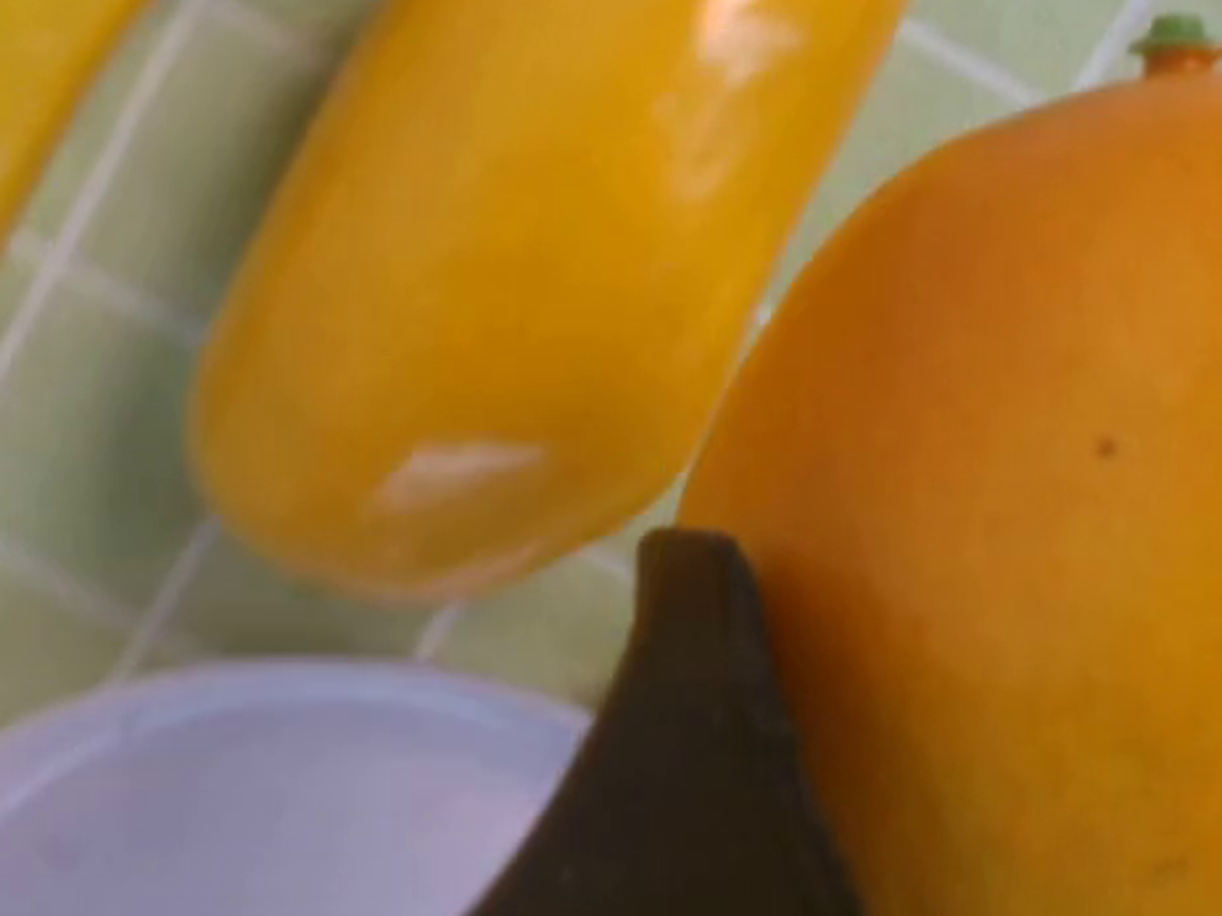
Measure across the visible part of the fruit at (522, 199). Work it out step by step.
Real size ≈ 6.5 cm
Edges: (325, 104), (750, 310)
Apparent size = √((750 - 325)² + (310 - 104)²) = 472 px
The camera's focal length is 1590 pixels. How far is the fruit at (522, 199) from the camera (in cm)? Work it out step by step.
Depth = focal length × real size / apparent size = 1590 × 6.5 / 472 = 21.9 cm
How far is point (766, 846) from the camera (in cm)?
7.1
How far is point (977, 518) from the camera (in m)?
0.094
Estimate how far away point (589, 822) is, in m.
0.073
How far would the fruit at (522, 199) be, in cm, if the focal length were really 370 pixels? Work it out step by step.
Depth = focal length × real size / apparent size = 370 × 6.5 / 472 = 5.1 cm
